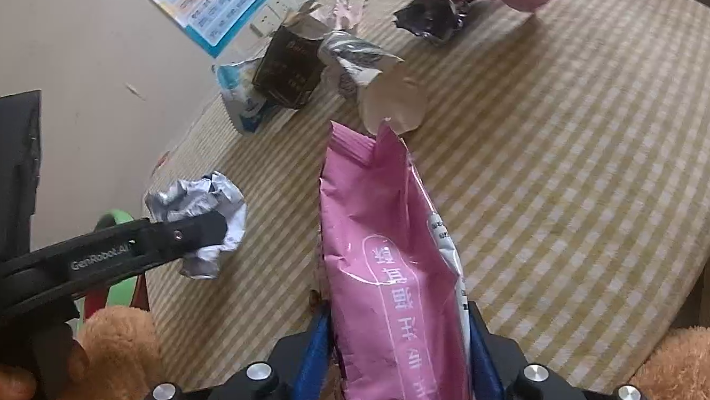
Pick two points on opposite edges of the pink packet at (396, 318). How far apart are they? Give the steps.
Real size ≈ 4.2 cm
Edge pixels: (334, 327), (466, 309)
Apparent size = √((466 - 334)² + (327 - 309)²) = 133 px
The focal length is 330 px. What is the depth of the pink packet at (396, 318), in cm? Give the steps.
Depth = focal length · real size / apparent size = 330 · 4.2 / 133 = 10.4 cm
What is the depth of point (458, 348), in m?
0.094
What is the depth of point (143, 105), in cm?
52.6
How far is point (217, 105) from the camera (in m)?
0.348
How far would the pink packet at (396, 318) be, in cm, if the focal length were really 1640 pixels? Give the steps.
Depth = focal length · real size / apparent size = 1640 · 4.2 / 133 = 51.8 cm
